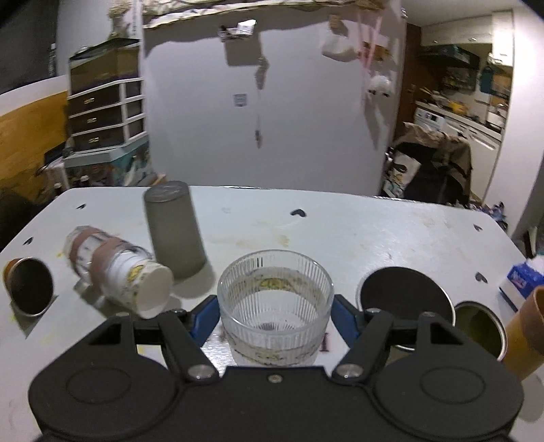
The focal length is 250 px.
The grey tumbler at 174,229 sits 29 cm from the camera.
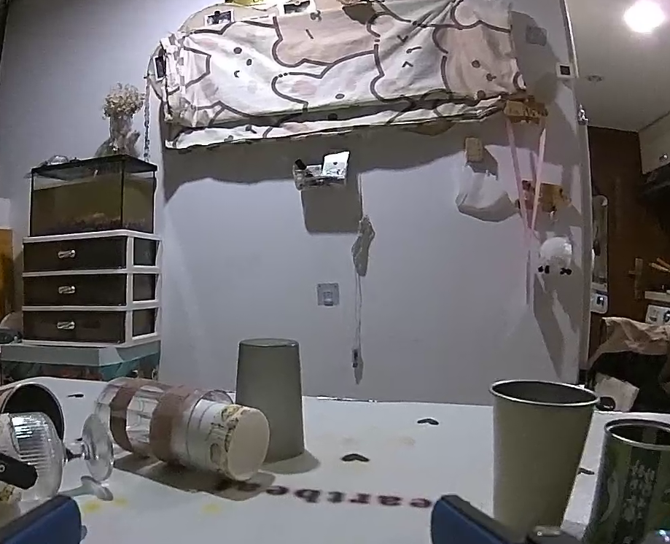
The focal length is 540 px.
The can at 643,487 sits 31 cm from the camera.
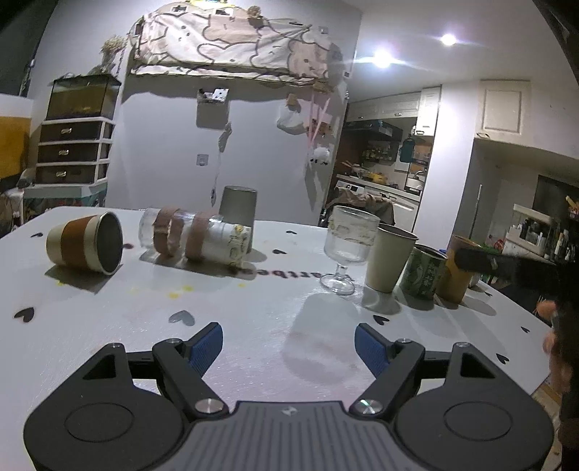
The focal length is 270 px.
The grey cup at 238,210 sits 46 cm from the camera.
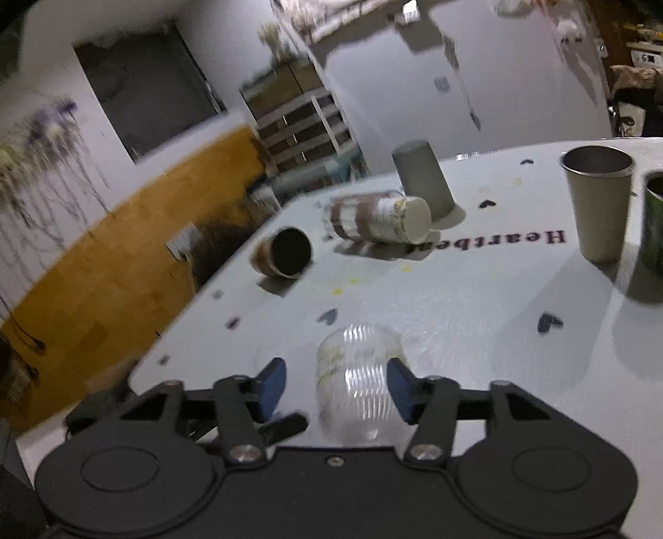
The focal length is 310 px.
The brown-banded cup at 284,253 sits 51 cm from the camera.
